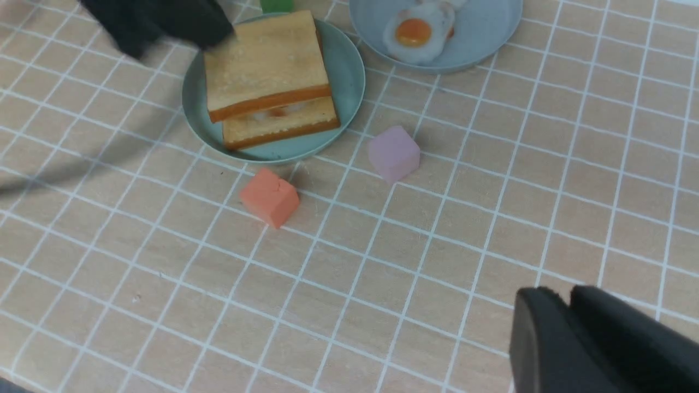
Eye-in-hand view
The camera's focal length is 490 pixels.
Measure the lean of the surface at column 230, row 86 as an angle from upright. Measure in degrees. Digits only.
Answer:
85
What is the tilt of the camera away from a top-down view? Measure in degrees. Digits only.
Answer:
27
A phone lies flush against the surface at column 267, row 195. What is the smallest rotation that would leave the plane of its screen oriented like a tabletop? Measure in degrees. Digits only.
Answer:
5
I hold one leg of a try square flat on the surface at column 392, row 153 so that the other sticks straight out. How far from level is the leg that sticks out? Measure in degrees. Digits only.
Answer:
86
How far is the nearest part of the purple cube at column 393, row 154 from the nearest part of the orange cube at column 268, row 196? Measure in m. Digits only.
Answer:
0.073
